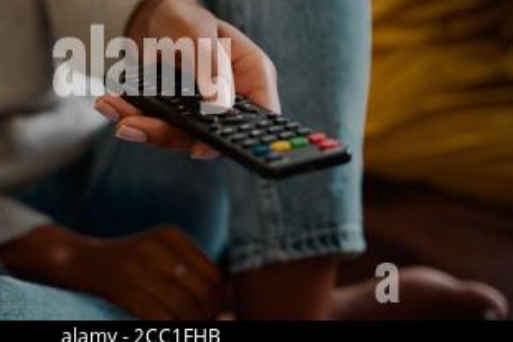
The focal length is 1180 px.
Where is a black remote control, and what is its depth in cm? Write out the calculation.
Pixel: (240, 129)
Endpoints: (116, 86), (345, 162)
Size in the image = √((345 - 116)² + (162 - 86)²) = 241 px
Actual size ≈ 15.0 cm
Distance = focal length × actual size / size in the image = 1180 × 15.0 / 241 = 73.4 cm
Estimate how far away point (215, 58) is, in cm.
76.9
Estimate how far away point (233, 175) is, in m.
0.93
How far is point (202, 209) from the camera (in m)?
1.03
